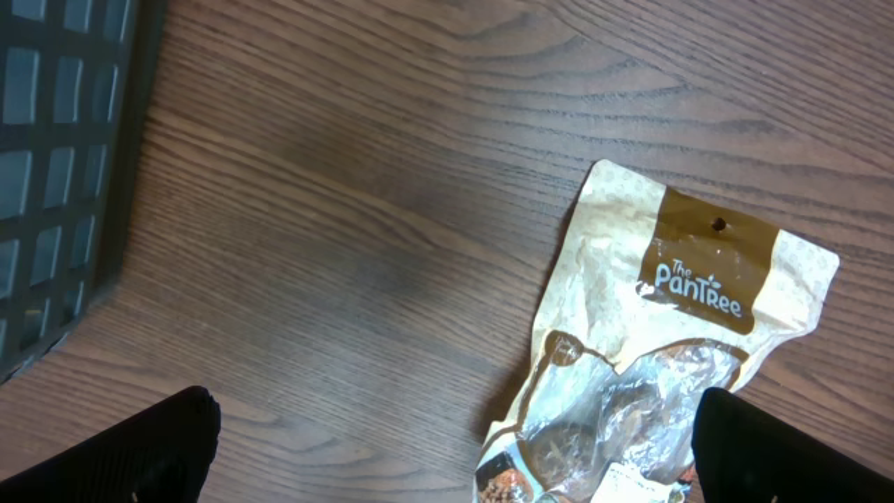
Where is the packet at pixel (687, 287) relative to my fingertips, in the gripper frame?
You'd move 5.2 in right, 2.1 in down and 5.7 in forward.
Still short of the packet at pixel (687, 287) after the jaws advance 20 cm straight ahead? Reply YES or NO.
NO
